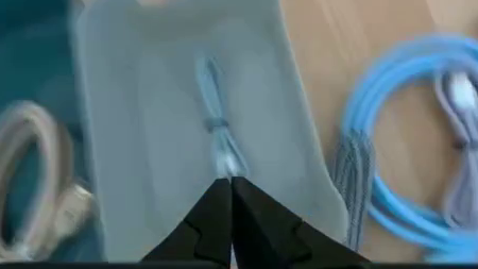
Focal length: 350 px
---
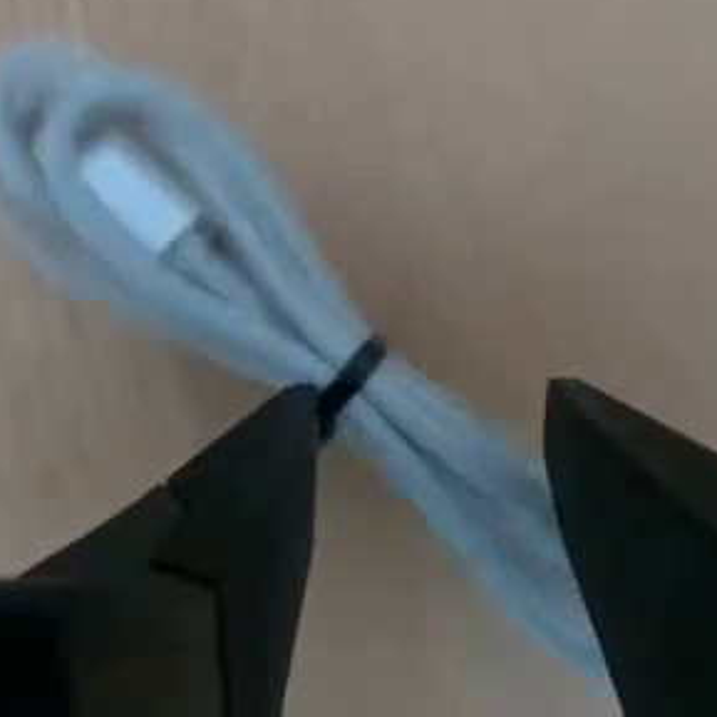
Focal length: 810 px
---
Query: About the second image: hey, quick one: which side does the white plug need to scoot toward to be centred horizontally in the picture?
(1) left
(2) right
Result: 2
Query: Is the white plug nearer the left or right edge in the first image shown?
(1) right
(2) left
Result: 1
